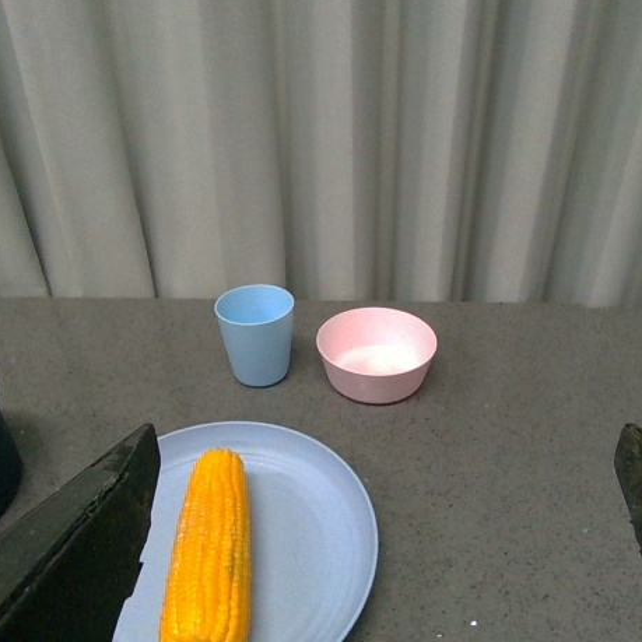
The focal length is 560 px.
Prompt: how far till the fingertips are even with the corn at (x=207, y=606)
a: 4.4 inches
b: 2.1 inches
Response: a: 4.4 inches

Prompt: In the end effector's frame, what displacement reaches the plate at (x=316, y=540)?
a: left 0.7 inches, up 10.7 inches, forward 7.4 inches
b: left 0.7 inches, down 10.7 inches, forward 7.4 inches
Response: b: left 0.7 inches, down 10.7 inches, forward 7.4 inches

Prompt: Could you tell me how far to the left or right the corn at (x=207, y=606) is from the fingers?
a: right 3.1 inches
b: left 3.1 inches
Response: b: left 3.1 inches

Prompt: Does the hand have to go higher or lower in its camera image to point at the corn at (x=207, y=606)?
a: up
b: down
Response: b: down

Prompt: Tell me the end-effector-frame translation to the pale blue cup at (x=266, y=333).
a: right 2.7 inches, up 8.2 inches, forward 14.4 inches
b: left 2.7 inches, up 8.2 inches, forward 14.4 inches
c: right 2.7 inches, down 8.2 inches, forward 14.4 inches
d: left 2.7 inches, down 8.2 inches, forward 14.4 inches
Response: d: left 2.7 inches, down 8.2 inches, forward 14.4 inches

